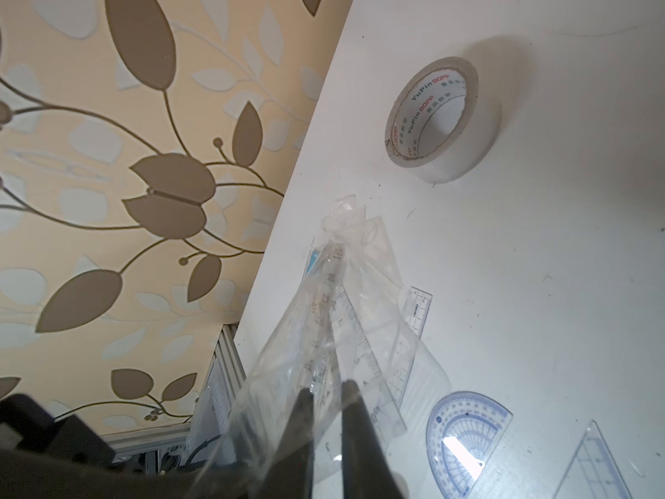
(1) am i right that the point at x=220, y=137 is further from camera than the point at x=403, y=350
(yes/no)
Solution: yes
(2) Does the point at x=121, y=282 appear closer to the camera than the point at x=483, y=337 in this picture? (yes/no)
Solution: no
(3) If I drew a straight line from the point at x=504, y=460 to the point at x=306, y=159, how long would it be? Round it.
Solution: 0.46m
